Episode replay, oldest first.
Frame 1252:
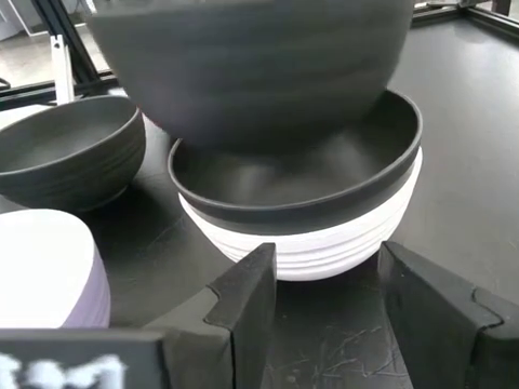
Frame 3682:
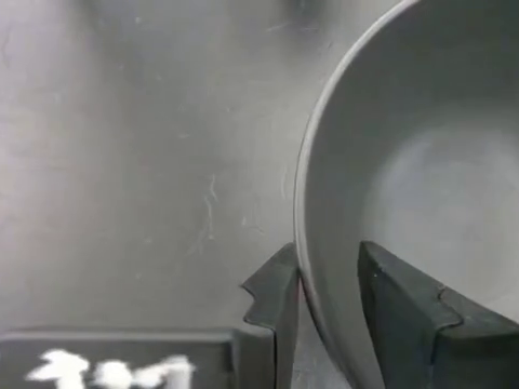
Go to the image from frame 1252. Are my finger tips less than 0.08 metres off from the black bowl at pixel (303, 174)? No.
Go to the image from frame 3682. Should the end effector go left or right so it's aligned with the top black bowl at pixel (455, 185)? Right.
